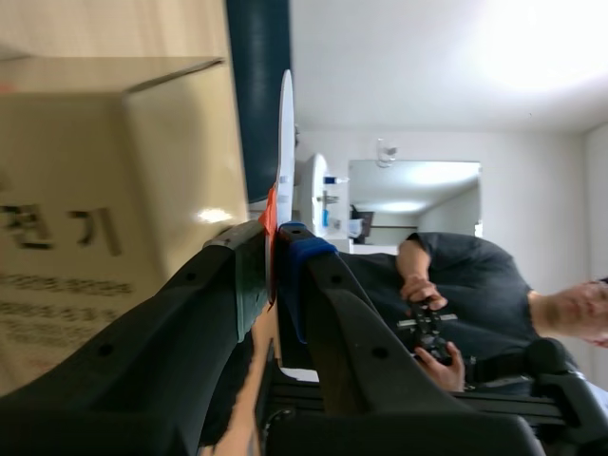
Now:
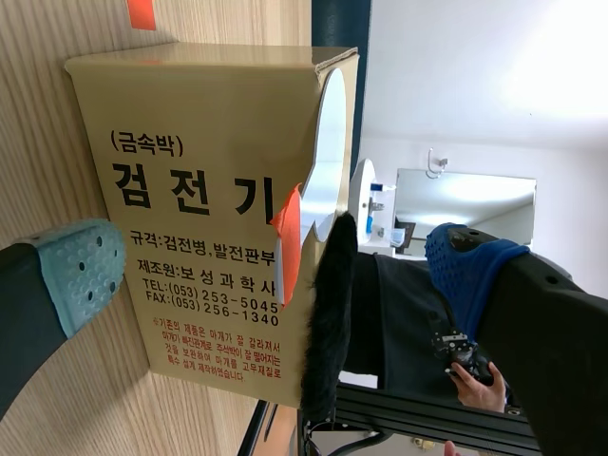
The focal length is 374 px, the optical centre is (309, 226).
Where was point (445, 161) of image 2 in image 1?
[394, 150]
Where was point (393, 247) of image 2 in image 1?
[351, 238]
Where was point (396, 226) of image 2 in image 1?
[354, 217]
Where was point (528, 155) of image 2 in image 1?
[472, 139]
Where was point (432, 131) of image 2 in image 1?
[380, 121]
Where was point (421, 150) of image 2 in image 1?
[370, 141]
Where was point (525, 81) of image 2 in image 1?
[462, 68]
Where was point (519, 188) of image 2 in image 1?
[464, 171]
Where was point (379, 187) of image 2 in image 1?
[332, 180]
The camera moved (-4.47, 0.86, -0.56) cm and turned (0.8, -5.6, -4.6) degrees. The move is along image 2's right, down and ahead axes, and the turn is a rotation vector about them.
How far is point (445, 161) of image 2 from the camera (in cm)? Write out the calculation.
Match in image 1: (394, 150)
Lens distortion: small
With the camera's turn undone = (394, 150) rotated by (-0.8, 5.6, 4.6) degrees = (439, 162)
Shift in x = 439 - 445 = -6 px, too small to triangulate
Estimated depth ≈ 254.1 cm
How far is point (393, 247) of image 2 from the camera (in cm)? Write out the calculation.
Match in image 1: (351, 238)
Lens distortion: small
With the camera's turn undone = (351, 238) rotated by (-0.8, 5.6, 4.6) degrees = (387, 248)
Shift in x = 387 - 393 = -6 px, too small to triangulate
Estimated depth ≈ 256.8 cm
